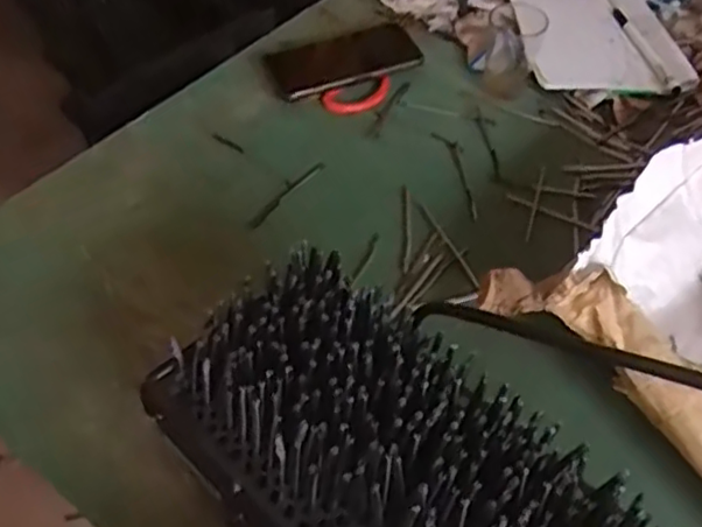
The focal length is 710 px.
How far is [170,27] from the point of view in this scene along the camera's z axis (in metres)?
1.232

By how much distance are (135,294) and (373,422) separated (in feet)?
0.974

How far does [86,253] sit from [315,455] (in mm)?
325

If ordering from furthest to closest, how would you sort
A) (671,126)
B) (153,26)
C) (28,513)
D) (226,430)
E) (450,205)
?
(153,26) > (28,513) > (671,126) > (450,205) > (226,430)

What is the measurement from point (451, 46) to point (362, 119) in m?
0.167

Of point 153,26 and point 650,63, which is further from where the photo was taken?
point 153,26

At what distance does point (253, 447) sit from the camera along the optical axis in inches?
16.18

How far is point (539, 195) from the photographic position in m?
0.661

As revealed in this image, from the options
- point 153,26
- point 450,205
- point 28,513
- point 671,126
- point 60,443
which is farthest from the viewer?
point 153,26

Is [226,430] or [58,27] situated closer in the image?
[226,430]

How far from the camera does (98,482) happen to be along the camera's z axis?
0.493 meters

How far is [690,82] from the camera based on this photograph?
748 mm

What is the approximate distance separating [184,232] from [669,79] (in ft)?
1.711

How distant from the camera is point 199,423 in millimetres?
423

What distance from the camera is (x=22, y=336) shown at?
547 millimetres

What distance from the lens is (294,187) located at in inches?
26.35

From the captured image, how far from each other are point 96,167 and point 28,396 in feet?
0.781

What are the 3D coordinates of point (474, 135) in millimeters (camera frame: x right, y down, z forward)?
(125, -130, 723)

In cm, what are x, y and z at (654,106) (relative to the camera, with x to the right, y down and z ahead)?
(31.8, -16.4, 74.4)

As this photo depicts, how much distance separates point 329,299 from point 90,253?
10.58 inches

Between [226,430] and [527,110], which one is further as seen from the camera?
[527,110]

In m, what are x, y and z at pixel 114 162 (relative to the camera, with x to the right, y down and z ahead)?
(-0.224, -0.096, 0.675)

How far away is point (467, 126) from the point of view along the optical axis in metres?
0.730
